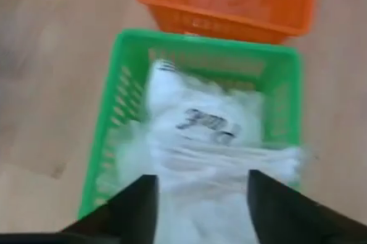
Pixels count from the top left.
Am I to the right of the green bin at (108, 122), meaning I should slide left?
Yes.
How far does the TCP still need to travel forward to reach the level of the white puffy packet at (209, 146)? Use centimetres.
Approximately 3.7 cm.
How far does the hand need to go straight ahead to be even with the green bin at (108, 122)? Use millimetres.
55 mm.
